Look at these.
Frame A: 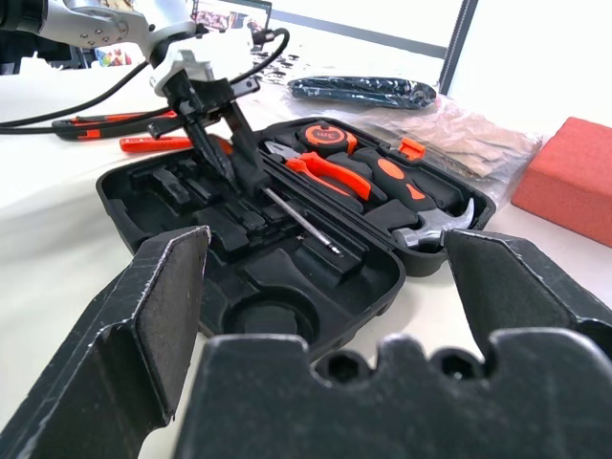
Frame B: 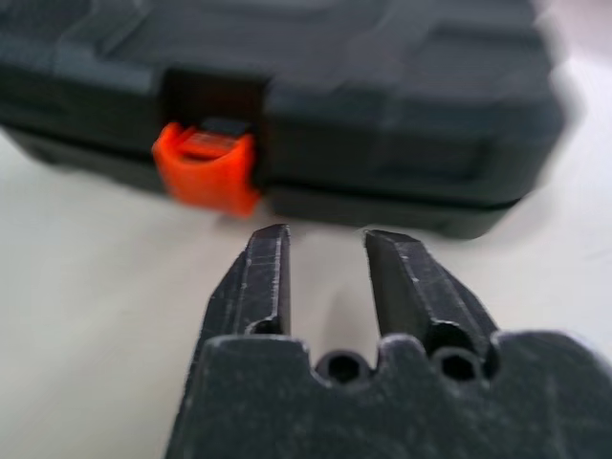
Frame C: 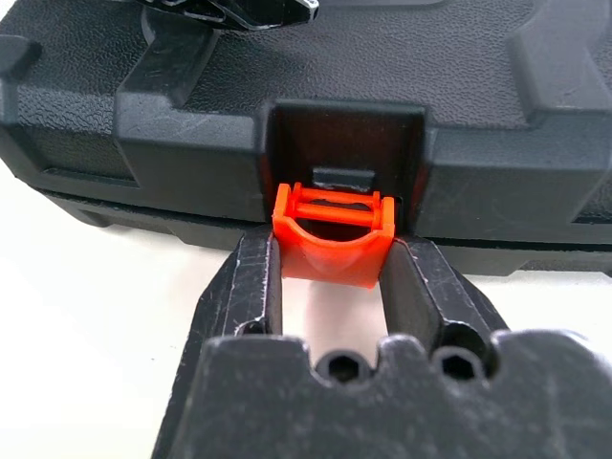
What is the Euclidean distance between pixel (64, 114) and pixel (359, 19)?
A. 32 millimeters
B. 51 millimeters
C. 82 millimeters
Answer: C.
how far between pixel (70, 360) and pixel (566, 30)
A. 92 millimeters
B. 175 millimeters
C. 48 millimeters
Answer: B.
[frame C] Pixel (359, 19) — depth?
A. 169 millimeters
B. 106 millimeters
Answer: B.
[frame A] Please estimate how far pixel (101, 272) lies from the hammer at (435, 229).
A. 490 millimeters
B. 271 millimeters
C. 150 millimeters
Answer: B.
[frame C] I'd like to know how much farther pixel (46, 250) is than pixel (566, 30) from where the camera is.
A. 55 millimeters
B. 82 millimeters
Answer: A.
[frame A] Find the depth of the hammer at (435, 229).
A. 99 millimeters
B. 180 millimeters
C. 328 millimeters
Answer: C.
